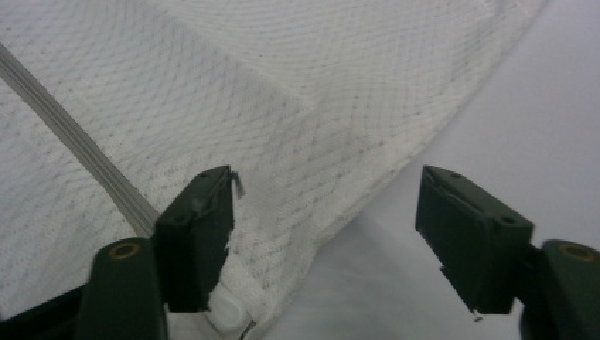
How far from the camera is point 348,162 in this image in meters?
0.141

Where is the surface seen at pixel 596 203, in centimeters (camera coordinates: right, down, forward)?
(14.4, 1.6, 14.9)

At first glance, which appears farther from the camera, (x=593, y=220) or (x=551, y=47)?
(x=551, y=47)

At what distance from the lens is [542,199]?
14.8 centimetres

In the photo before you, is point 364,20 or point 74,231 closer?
point 74,231

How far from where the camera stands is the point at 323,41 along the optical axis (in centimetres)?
17.9

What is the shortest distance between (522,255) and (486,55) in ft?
0.503

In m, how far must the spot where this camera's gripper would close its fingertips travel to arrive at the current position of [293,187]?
0.017

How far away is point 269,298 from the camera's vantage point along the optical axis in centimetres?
11.2

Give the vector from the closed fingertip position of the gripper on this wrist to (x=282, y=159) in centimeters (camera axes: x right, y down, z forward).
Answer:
(-1.6, -1.1, 1.9)

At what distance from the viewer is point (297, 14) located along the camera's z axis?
179mm

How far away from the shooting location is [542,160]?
15.7 centimetres

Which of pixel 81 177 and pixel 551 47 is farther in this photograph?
pixel 551 47

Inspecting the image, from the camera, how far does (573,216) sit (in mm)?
145

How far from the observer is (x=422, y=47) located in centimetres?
17.9

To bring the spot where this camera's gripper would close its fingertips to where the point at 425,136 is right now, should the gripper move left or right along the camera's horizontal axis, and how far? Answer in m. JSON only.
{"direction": "right", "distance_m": 0.054}

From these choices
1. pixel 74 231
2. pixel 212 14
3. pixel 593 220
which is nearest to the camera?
pixel 74 231

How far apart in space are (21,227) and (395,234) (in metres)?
0.140

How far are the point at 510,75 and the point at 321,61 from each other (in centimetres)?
11.0

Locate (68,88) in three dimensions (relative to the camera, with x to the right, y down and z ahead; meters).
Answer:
(-0.114, -0.040, 0.150)

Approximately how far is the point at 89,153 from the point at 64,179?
0.013m

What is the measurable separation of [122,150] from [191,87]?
51 mm

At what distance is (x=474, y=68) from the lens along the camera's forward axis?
0.567 ft

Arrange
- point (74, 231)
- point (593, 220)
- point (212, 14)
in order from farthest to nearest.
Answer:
point (212, 14) → point (593, 220) → point (74, 231)

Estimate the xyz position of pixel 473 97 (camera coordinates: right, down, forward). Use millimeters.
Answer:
(96, -40, 168)

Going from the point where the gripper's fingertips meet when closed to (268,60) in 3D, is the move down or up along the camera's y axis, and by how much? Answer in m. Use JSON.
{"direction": "up", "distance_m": 0.066}

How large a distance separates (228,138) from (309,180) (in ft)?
0.132
